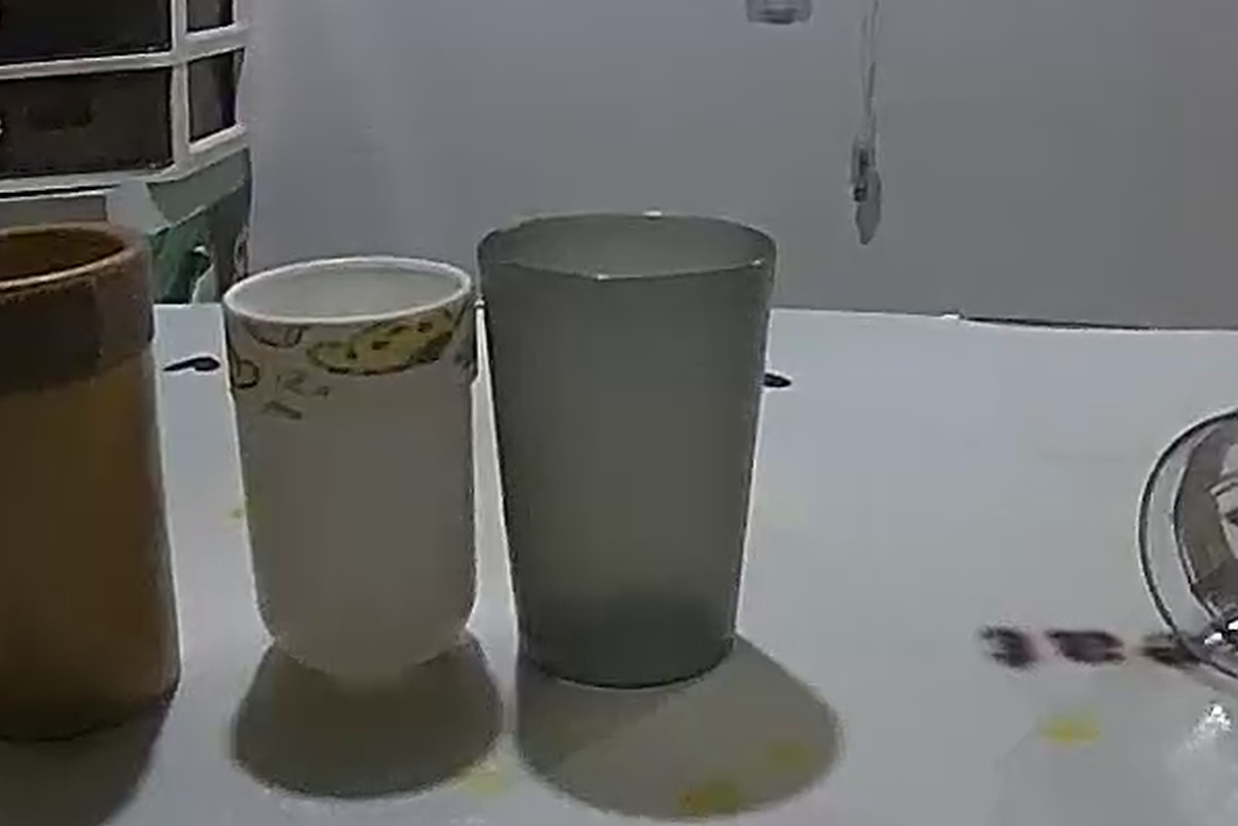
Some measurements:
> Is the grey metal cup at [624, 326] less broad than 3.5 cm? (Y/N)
N
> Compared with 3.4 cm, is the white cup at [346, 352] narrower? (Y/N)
N
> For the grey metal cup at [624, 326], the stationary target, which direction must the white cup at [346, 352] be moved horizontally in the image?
right
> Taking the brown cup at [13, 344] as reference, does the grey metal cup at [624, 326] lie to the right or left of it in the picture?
right
